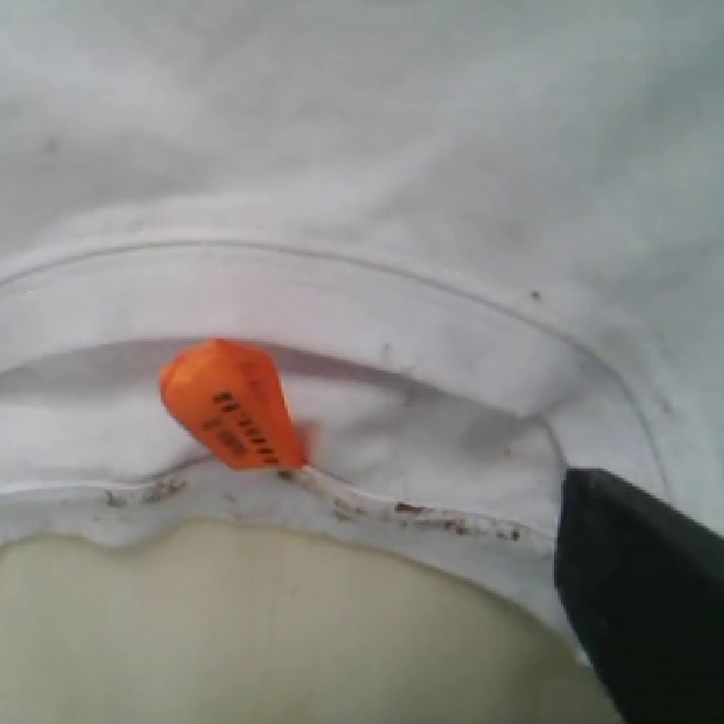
Can you confirm the jaws are lined up with the orange neck tag to within 3.4 centimeters? yes
Can you confirm the jaws are lined up with the white T-shirt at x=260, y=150 to within 2.8 centimeters? no
How far must I push the gripper forward so the fingertips line up with the white T-shirt? 4.3 centimeters
The orange neck tag: how far in front of the fingers, along the direction the hand points? 1.6 centimeters
